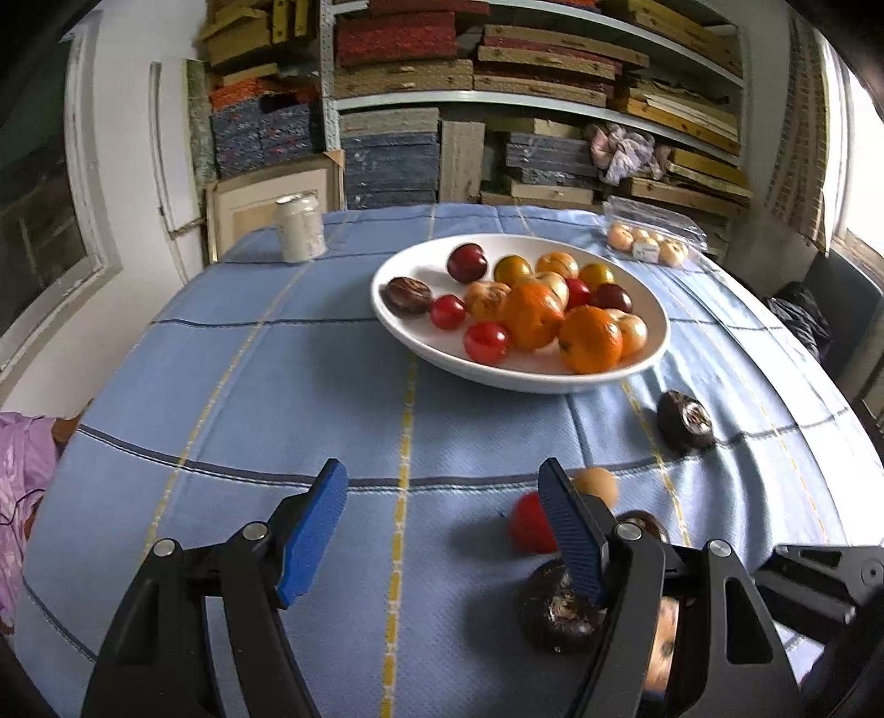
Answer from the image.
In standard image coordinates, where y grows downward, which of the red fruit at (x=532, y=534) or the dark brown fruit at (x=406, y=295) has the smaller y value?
the dark brown fruit

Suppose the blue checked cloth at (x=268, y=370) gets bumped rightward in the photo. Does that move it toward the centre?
yes

